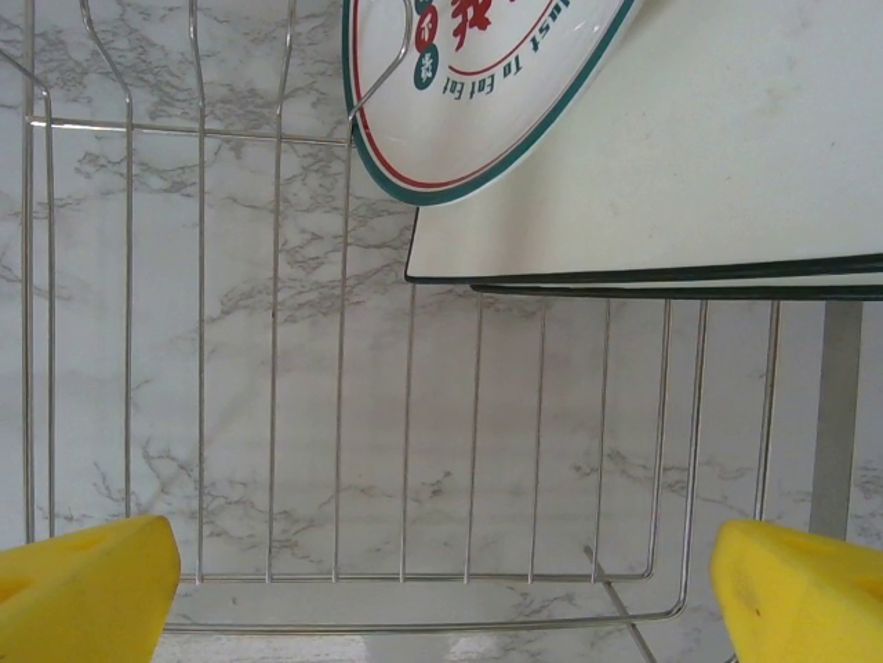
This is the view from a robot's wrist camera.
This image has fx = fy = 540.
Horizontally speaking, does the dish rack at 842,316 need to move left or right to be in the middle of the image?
left
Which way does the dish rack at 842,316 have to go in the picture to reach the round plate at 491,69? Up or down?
up
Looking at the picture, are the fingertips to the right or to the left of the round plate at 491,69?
left
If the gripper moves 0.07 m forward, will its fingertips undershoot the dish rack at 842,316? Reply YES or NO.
YES
